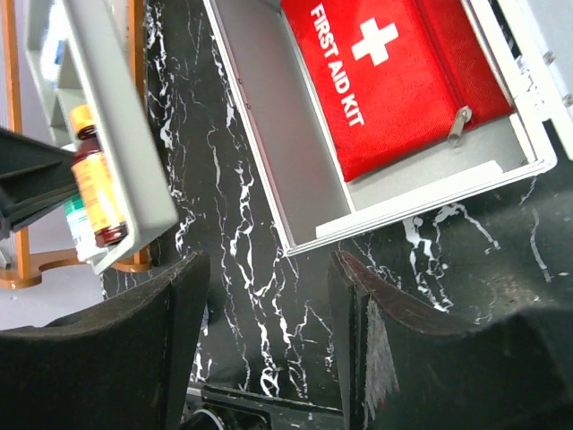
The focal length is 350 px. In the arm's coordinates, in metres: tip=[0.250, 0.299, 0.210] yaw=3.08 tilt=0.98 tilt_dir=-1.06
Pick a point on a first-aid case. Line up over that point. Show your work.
First-aid case: at (387, 111)
Spot straight below the gripper: (353, 235)
Gap right in the picture ≈ -0.019 m (as if seen from straight overhead; perspective puts the point's pixel right of the landing spot)
Gap up in the picture ≈ 0.089 m
Picture right, in the arm's axes = (cos(yaw), sin(yaw)) = (cos(3.08), sin(3.08)) = (-0.998, 0.062)
Picture up, in the arm's axes = (-sin(yaw), cos(yaw)) = (-0.062, -0.998)
Move = gap right × picture right + gap up × picture up = -0.019 × (-0.998, 0.062) + 0.089 × (-0.062, -0.998) = (0.013, -0.090) m
Target = tip + move = (0.250, 0.299) + (0.013, -0.090) = (0.263, 0.209) m
Length of the move = √(0.013² + (-0.090)²) = 0.091 m
Lined up before the move (within 0.02 m)? 0.091 ≥ 0.02, so no
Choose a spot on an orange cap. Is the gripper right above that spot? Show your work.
Orange cap: at (81, 116)
Spot straight below the gripper: (353, 235)
Gap right in the picture ≈ -0.171 m
Gap up in the picture ≈ 0.077 m
Picture right, in the arm's axes = (cos(yaw), sin(yaw)) = (cos(3.08), sin(3.08)) = (-0.998, 0.062)
Picture up, in the arm's axes = (-sin(yaw), cos(yaw)) = (-0.062, -0.998)
Move = gap right × picture right + gap up × picture up = -0.171 × (-0.998, 0.062) + 0.077 × (-0.062, -0.998) = (0.166, -0.087) m
Target = tip + move = (0.250, 0.299) + (0.166, -0.087) = (0.416, 0.212) m
Length of the move = √(0.166² + (-0.087)²) = 0.187 m
Lined up (within 0.02 m)? 0.187 ≥ 0.02, so no
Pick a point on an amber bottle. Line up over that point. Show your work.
Amber bottle: at (90, 169)
Spot straight below the gripper: (353, 235)
Gap right in the picture ≈ -0.153 m
Gap up in the picture ≈ 0.039 m
Picture right, in the arm's axes = (cos(yaw), sin(yaw)) = (cos(3.08), sin(3.08)) = (-0.998, 0.062)
Picture up, in the arm's axes = (-sin(yaw), cos(yaw)) = (-0.062, -0.998)
Move = gap right × picture right + gap up × picture up = -0.153 × (-0.998, 0.062) + 0.039 × (-0.062, -0.998) = (0.150, -0.048) m
Target = tip + move = (0.250, 0.299) + (0.150, -0.048) = (0.400, 0.251) m
Length of the move = √(0.150² + (-0.048)²) = 0.157 m
Lined up before the move (within 0.02 m)? 0.157 ≥ 0.02, so no
